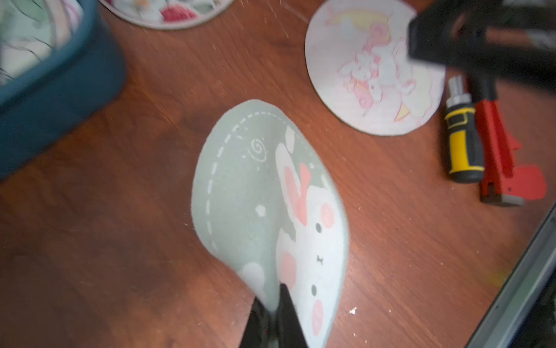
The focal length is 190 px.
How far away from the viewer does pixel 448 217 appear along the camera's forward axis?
0.212 metres

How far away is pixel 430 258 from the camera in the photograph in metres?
0.204

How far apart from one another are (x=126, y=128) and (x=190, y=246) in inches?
4.80

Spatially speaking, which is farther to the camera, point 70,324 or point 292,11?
point 292,11

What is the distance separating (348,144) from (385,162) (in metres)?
0.045

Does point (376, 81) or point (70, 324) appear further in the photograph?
point (376, 81)

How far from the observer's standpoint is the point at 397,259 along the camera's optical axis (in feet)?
0.653

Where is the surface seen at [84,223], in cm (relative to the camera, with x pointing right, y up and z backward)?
(-16.6, -3.7, -17.0)

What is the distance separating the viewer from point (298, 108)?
0.209 m

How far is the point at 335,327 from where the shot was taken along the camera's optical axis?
0.183 metres

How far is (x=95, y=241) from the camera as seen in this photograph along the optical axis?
169 millimetres

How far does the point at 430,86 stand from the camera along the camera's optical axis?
232mm

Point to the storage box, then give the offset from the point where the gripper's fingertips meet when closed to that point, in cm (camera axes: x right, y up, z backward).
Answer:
(59, 99), offset (-16.7, 10.8, -5.6)

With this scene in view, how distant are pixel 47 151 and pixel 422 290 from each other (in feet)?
1.246

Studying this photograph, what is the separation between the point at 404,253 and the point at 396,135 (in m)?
0.118

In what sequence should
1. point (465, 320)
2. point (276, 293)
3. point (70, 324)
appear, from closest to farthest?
point (276, 293) → point (70, 324) → point (465, 320)

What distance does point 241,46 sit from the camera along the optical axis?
0.212 metres

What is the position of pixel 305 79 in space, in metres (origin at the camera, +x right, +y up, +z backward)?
(0.035, 0.101, -0.216)
